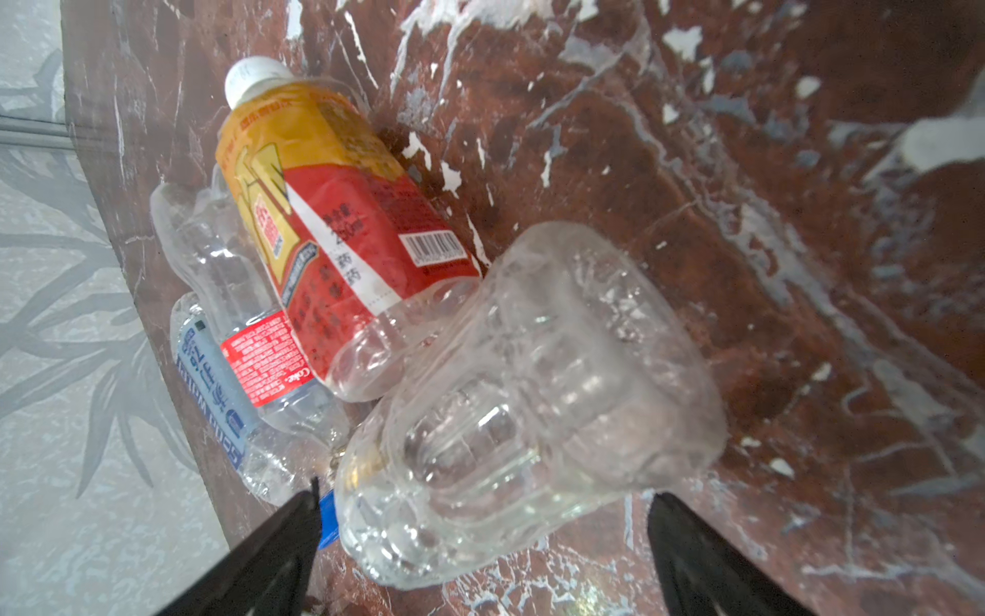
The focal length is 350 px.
Which half of the photo should I crop off to remove the red label at [268, 362], right or left?
Options: right | left
Answer:
left
If the white cap at [254, 69] were slid sideways to the nearer side edge of the photo, which edge would it reach, left or right?
Options: left | right
Answer:
left
